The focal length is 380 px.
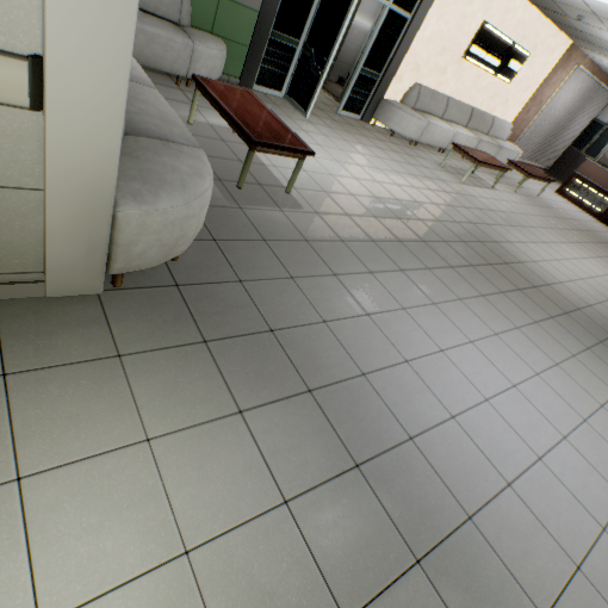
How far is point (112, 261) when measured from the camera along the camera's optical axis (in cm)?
206

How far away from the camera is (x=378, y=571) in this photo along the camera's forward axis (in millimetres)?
1741

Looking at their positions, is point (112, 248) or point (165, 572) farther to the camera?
point (112, 248)

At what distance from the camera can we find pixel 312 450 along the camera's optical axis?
6.73 ft

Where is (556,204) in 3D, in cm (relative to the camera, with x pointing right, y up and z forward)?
(718, 285, 1165)

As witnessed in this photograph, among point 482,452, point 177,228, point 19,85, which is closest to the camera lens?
point 19,85

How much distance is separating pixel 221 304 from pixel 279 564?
5.06 feet

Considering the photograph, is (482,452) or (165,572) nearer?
(165,572)

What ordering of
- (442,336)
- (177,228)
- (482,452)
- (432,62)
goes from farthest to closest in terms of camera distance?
(432,62)
(442,336)
(482,452)
(177,228)

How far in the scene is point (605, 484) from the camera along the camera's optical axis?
295cm

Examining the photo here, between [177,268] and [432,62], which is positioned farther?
[432,62]

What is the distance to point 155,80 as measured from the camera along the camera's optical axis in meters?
5.29

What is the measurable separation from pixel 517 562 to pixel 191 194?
2741mm

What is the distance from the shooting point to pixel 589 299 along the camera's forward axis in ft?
20.2

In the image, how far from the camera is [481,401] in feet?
10.00

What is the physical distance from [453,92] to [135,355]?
10.9 metres

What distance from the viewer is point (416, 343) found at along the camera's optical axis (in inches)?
128

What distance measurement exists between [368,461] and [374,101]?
28.5 ft

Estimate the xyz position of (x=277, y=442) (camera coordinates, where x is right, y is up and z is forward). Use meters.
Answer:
(-0.15, -0.73, 1.99)

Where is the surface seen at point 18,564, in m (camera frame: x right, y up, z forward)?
(-0.97, -0.89, 1.20)

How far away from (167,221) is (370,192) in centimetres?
402

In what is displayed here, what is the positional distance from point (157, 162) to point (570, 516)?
3406 mm

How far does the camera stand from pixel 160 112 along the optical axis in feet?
9.40
